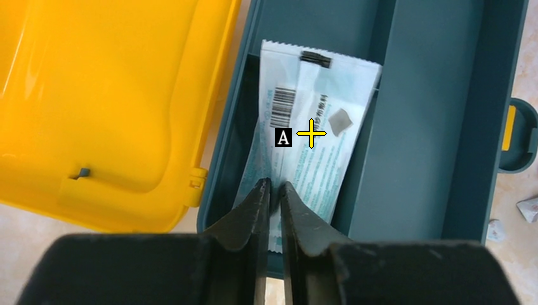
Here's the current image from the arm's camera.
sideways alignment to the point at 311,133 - Right: 0.019m.
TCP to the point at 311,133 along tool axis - 0.016m.
